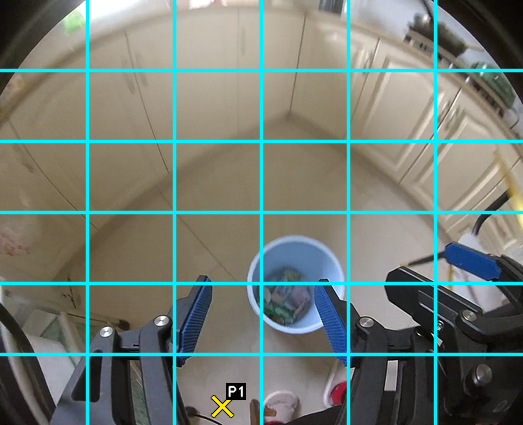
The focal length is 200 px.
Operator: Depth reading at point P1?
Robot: 300 mm.
